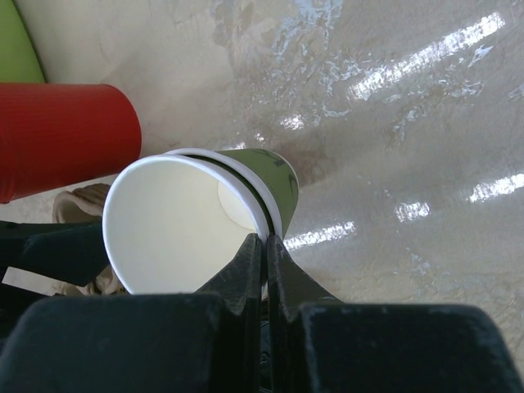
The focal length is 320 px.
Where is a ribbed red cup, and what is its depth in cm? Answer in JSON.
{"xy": [66, 135], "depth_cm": 29.6}
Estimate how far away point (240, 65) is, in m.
0.288
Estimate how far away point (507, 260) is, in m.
0.236
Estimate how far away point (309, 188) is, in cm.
29.2
